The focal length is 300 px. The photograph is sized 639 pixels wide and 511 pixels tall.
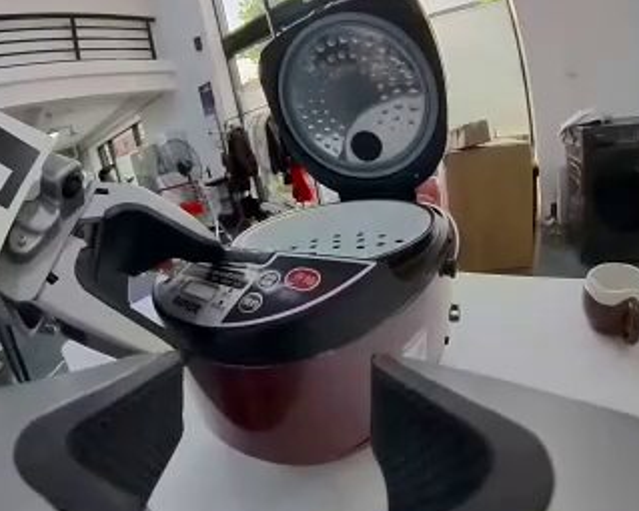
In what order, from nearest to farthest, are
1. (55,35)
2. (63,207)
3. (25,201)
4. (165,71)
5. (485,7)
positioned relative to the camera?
1. (25,201)
2. (63,207)
3. (485,7)
4. (55,35)
5. (165,71)

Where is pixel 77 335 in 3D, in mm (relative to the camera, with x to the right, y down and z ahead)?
(-136, 51, 142)

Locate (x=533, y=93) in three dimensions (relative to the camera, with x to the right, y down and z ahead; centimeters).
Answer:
(185.4, -128.4, 210.9)

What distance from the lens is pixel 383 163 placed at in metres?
0.437

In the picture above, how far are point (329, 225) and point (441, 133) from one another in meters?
0.203

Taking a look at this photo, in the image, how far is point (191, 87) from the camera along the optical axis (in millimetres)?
3865

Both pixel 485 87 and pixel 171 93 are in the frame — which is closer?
pixel 485 87

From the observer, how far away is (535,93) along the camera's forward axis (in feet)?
6.886

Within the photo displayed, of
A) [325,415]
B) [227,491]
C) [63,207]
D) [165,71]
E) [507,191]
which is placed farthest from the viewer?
[165,71]

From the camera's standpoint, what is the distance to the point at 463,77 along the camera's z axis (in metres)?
2.542

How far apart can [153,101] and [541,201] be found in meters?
5.730

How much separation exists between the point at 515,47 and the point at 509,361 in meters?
3.112

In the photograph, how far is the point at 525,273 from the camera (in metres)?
1.876

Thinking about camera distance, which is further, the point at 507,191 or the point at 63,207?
the point at 507,191

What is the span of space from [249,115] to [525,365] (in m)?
4.191

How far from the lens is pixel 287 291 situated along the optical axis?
0.192 metres

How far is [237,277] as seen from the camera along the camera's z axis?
215mm

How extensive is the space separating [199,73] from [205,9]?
0.953m

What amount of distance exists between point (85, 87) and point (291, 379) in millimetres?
4766

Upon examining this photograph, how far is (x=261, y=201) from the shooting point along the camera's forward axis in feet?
13.438

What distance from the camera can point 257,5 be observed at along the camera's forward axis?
3.129 meters

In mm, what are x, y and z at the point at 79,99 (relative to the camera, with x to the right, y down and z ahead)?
(-3284, -2086, 3048)

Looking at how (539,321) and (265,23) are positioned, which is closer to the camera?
(539,321)
